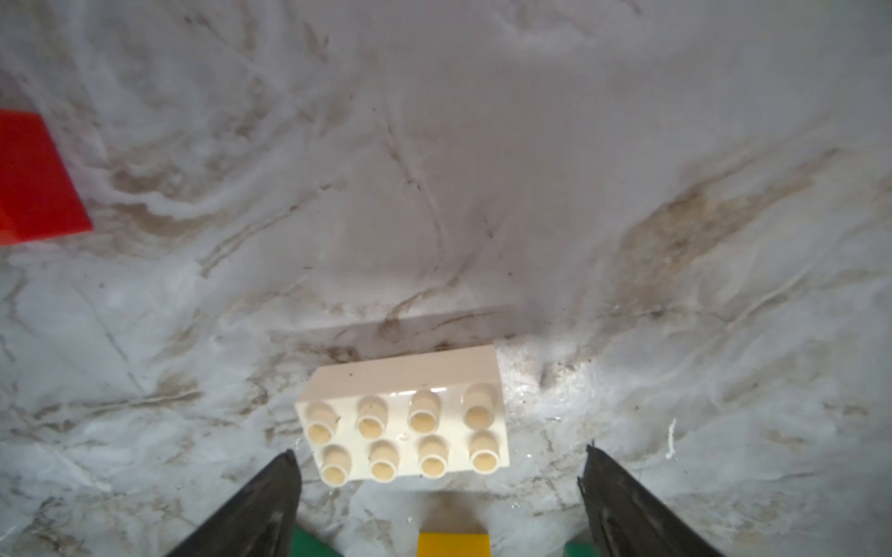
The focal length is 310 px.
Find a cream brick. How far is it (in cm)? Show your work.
Location: (403, 420)
Edge pixels: (304, 433), (502, 407)
Size in pixels = √((502 - 304)² + (433 - 407)²) = 200 px
True size ≈ 6.0 cm
Distance = focal length · true size / size in pixels = 310 · 6.0 / 200 = 9.3 cm
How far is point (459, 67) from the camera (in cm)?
8.1
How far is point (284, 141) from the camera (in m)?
0.089
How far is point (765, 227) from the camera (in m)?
0.091
